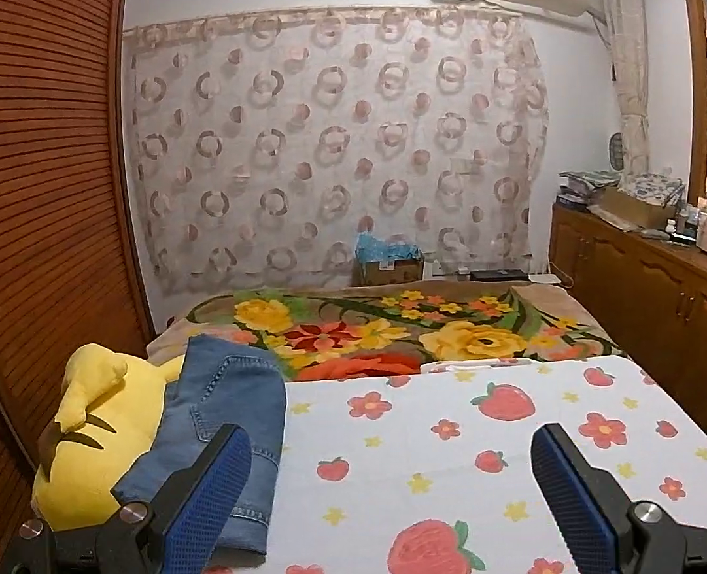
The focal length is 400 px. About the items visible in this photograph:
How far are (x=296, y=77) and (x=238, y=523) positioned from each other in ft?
6.550

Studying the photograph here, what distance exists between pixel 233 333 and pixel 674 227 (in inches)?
74.82

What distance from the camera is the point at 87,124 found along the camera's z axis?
85.8 cm

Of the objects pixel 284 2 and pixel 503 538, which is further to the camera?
pixel 284 2

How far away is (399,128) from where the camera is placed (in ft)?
6.442

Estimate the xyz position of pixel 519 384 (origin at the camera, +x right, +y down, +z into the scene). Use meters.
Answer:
(0.222, 0.129, 0.499)

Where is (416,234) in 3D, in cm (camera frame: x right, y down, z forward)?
(33.2, -28.4, 214.6)

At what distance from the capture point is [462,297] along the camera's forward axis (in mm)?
1451

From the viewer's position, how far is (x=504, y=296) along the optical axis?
145.5 cm

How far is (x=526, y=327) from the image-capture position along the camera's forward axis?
1.220 m

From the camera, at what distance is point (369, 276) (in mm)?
1964

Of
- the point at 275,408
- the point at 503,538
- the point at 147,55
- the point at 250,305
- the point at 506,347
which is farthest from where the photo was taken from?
the point at 147,55

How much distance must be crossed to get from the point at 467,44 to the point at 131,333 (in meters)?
2.016

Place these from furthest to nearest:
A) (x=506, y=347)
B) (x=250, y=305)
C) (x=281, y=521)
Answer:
(x=250, y=305) → (x=506, y=347) → (x=281, y=521)

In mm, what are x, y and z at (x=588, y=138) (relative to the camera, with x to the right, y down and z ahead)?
(1355, -919, 1999)

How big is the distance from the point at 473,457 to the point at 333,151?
1.831 metres

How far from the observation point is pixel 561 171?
2063 millimetres

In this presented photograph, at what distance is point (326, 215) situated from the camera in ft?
6.845

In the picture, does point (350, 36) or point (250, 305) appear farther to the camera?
point (350, 36)

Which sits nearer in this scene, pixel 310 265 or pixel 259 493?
pixel 259 493

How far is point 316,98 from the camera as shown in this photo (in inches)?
73.96

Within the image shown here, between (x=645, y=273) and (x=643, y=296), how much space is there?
0.336ft

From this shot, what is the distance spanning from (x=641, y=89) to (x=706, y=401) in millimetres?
1612
